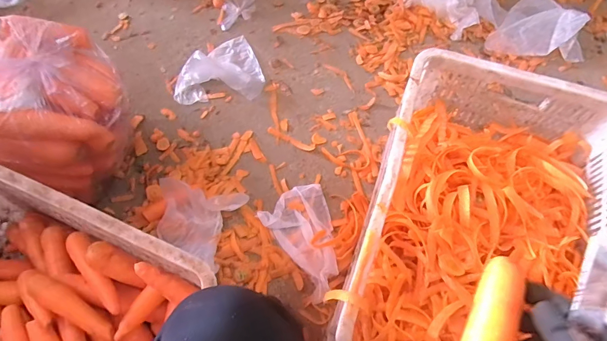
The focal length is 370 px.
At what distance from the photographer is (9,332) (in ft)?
1.795

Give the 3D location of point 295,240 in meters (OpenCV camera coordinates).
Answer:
(-0.015, 0.139, 0.736)

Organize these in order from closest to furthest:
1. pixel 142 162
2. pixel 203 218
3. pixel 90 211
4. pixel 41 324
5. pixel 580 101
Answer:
pixel 90 211 → pixel 41 324 → pixel 580 101 → pixel 203 218 → pixel 142 162

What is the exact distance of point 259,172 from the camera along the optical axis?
814mm

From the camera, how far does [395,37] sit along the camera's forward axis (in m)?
1.009

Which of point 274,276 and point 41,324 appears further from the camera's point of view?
point 274,276

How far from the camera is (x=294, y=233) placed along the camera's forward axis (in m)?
0.744

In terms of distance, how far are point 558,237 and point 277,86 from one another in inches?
26.21

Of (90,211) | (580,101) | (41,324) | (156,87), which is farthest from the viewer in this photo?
(156,87)

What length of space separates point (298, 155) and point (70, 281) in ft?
1.600

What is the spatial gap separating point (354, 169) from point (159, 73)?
0.553 m

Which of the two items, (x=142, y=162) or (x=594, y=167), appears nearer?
(x=594, y=167)

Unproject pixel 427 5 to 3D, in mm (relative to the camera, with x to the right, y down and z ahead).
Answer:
(341, -453, 1012)

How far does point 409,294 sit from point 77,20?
114.4 centimetres

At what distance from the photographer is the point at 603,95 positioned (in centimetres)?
58.7

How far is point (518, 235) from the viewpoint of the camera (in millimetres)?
564

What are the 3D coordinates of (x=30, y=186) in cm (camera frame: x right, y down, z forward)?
(-36.9, 2.2, 50.0)

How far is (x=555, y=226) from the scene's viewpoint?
0.593 metres

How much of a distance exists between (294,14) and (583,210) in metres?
0.826

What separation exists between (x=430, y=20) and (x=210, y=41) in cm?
60.6

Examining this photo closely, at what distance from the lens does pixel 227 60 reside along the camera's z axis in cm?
93.4

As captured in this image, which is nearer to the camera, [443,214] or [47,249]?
[443,214]

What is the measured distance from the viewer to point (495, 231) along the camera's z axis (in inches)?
21.40
